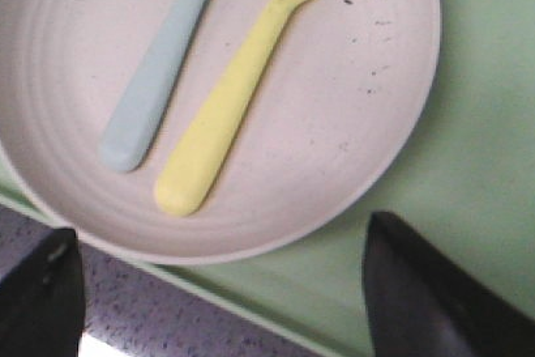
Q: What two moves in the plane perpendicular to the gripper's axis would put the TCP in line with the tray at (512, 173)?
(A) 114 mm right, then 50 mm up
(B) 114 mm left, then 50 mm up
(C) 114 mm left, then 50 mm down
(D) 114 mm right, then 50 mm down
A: D
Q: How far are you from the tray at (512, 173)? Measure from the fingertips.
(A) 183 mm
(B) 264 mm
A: A
